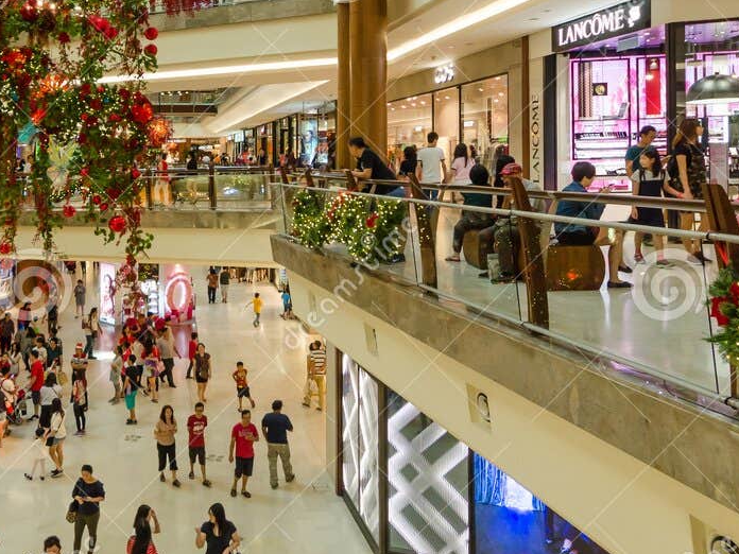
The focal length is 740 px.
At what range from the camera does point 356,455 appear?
1098cm

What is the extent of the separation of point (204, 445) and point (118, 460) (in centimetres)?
147

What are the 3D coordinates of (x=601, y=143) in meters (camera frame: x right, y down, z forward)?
(3.46, -2.17, 12.51)

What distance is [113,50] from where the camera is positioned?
4.01m

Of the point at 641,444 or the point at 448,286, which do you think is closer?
the point at 641,444

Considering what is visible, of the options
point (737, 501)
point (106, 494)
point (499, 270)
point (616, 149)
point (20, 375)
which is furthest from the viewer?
point (20, 375)

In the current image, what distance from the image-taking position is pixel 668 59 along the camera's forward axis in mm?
11004

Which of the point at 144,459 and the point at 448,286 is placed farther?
the point at 144,459

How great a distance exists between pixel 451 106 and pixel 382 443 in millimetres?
8683

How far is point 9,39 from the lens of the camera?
3.45m

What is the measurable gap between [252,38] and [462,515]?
8.42 m

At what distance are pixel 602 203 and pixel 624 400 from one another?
1.34 meters

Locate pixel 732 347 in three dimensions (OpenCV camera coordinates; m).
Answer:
(1.40, 0.24, 3.52)

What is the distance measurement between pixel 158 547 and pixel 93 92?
23.6 feet

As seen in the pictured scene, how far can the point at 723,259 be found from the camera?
3.65 meters

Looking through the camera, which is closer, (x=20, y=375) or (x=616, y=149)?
(x=616, y=149)

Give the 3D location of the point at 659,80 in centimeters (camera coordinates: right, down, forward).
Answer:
(413, -299, 1189)

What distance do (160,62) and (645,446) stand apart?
12.2 m

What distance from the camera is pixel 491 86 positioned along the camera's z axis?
14.2m

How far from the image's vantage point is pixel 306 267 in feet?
29.5

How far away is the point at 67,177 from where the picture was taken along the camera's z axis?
3918 millimetres

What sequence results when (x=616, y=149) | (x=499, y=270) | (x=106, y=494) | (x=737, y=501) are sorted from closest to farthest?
(x=737, y=501) < (x=499, y=270) < (x=106, y=494) < (x=616, y=149)

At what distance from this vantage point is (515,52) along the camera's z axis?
511 inches
